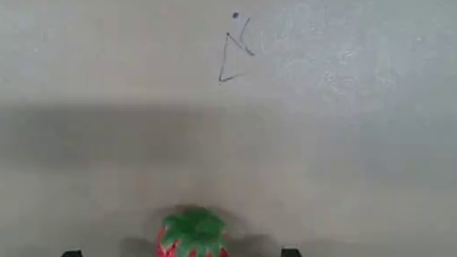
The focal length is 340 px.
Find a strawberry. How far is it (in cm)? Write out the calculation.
Location: (191, 245)
Endpoints: (155, 248), (225, 242)
Size in the image = √((225 − 155)² + (248 − 242)²) = 70 px
Real size ≈ 3.2 cm
Distance from the camera = focal length × real size ÷ size in the image = 340 × 3.2 ÷ 70 = 15.5 cm
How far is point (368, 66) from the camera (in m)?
0.153
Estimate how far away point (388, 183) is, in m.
0.159
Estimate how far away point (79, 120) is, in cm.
16.1
